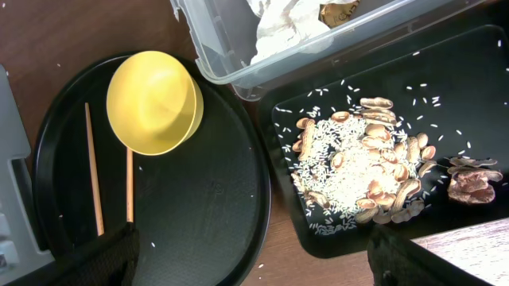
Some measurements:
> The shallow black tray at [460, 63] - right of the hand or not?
yes
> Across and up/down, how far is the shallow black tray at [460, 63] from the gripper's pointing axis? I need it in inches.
8.4 inches to the right; 1.4 inches up.
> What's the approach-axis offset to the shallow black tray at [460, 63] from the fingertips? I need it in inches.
Approximately 8.0 inches.
